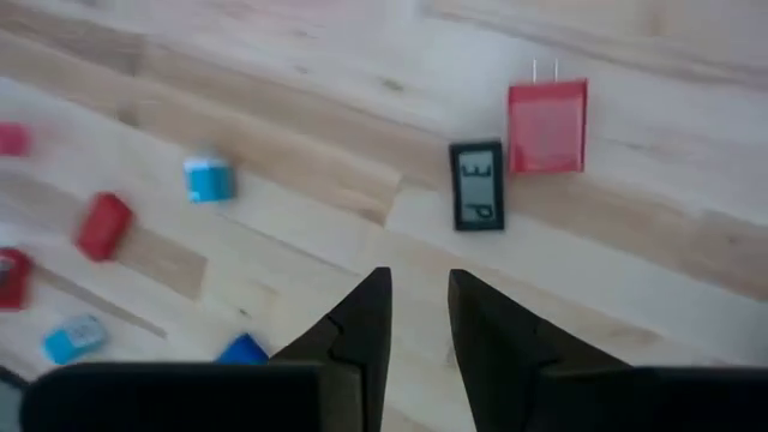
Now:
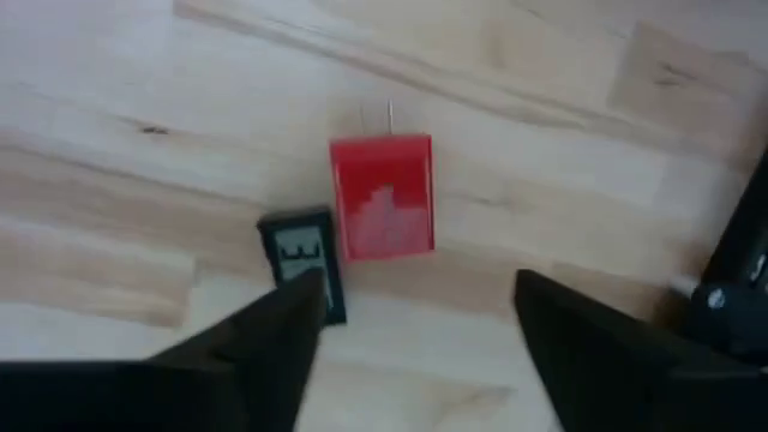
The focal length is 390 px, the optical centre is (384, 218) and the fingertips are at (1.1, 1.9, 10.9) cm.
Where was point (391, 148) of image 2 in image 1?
[554, 89]
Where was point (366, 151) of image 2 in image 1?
[535, 92]
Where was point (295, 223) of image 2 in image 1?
[475, 148]
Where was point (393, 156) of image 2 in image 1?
[555, 95]
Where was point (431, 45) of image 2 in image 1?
[595, 20]
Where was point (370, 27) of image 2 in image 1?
[548, 11]
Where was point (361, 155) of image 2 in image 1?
[531, 94]
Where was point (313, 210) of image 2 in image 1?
[489, 140]
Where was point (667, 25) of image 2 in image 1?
out of view
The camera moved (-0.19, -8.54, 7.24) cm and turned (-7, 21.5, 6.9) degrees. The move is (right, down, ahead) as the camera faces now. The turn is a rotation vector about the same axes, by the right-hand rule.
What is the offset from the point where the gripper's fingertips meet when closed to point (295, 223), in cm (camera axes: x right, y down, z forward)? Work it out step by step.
Same point in image 1: (475, 148)
Lens distortion: small
With the camera's turn undone = (475, 148) rotated by (7, -21.5, -6.9) degrees = (315, 96)
Disparity in y = 96 - 223 = -127 px
Pixels from centre = 96 - 218 = -122 px
Depth = (focal length * move down - pixels from centre * move ahead) / disparity = (390 * (-8.54) - (-122) * 7.24) / (-127) = (-3330.6 - (-883.28)) / (-127) = -2447.32 / (-127) = 19.3 cm
Right of the camera = (x - centre x) * depth / focal length = (295 - 384) * 19.3 / 390 = -4.4 cm
Down from the camera = (y - centre y) * depth / focal length = (223 - 218) * 19.3 / 390 = 0.2 cm
Offset = (right, down, depth) - fingertips = (-4.4, 0.2, 19.3) - (1.1, 1.9, 10.9) = (-5.5, -1.7, 8.4) cm
Between the fingers? no
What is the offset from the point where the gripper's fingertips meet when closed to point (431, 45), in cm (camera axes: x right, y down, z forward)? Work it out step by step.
Same point in image 1: (595, 20)
Lens distortion: small
With the camera's turn undone = (595, 20) rotated by (7, -21.5, -6.9) degrees = (414, -33)
Disparity in y = -33 - 45 = -78 px
Pixels from centre = -33 - 218 = -251 px
Depth = (focal length * move down - pixels from centre * move ahead) / disparity = (390 * (-8.54) - (-251) * 7.24) / (-78) = (-3330.6 - (-1817.24)) / (-78) = -1513.36 / (-78) = 19.4 cm
Right of the camera = (x - centre x) * depth / focal length = (431 - 384) * 19.4 / 390 = 2.3 cm
Down from the camera = (y - centre y) * depth / focal length = (45 - 218) * 19.4 / 390 = -8.6 cm
Offset = (right, down, depth) - fingertips = (2.3, -8.6, 19.4) - (1.1, 1.9, 10.9) = (1.2, -10.5, 8.5) cm
Between the fingers? no
